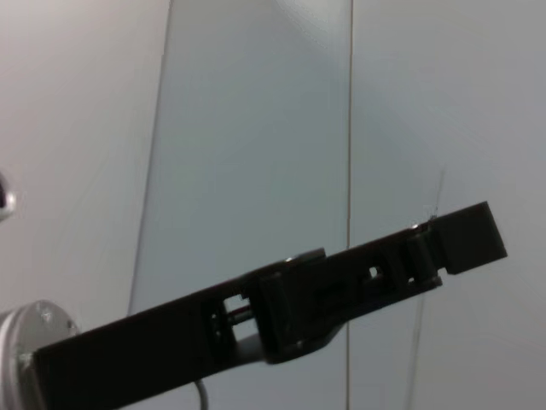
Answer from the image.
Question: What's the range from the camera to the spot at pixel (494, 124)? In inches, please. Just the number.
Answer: 20.3

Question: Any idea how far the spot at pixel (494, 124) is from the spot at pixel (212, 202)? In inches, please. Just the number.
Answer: 15.5

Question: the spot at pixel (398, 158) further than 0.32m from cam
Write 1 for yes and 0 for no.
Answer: 1

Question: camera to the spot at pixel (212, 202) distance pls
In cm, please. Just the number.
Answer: 74.7

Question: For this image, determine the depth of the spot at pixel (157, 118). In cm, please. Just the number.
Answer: 89.2

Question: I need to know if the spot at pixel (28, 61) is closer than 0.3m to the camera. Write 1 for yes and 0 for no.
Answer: 0

